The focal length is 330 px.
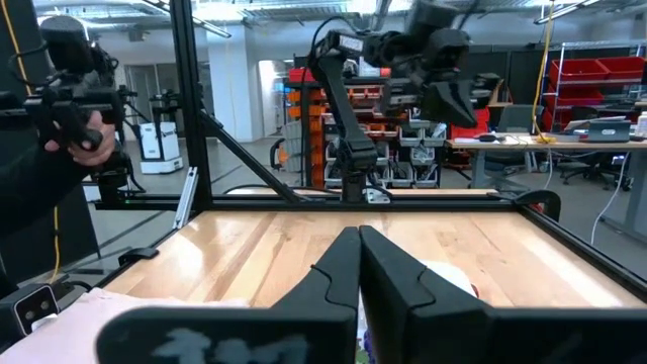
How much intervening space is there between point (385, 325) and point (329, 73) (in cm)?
75.5

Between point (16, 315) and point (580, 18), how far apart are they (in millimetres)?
5785

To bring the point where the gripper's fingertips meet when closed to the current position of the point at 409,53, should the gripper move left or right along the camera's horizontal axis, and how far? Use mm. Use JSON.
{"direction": "right", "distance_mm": 126}

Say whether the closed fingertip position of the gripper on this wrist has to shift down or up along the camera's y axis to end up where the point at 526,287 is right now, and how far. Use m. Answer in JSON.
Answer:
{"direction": "down", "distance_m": 0.124}

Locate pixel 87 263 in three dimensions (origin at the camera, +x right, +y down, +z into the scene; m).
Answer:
(-1.672, 0.562, 2.277)

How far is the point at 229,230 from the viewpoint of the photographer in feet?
2.192

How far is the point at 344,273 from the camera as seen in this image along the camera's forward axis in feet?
0.229

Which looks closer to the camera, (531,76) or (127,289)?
(127,289)

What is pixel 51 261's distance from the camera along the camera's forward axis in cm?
209.5

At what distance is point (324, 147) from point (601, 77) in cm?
326.4

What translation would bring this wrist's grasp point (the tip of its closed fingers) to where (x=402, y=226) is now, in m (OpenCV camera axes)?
(0.147, 0.070, 0.553)

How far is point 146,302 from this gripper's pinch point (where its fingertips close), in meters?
0.423

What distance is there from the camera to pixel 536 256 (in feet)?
1.723

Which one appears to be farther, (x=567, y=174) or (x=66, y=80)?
(x=567, y=174)

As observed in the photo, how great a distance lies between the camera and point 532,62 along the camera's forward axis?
12.595 ft

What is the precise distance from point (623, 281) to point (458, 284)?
1.012 feet

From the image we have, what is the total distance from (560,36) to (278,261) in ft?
17.320

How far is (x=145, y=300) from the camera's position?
0.432m

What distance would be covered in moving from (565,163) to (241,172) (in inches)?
147.06

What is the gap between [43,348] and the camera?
34.4 cm

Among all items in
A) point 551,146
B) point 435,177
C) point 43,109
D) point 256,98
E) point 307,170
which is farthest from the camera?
point 256,98

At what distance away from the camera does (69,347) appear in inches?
13.58

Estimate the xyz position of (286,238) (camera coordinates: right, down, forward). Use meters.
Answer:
(-0.074, 0.105, 0.629)

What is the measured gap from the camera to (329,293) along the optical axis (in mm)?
61

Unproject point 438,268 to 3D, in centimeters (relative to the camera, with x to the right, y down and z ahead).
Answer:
(12.0, 9.0, 34.5)

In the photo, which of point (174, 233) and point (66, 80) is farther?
point (174, 233)

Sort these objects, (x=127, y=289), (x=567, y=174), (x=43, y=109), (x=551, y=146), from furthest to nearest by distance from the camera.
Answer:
(x=567, y=174) → (x=551, y=146) → (x=127, y=289) → (x=43, y=109)
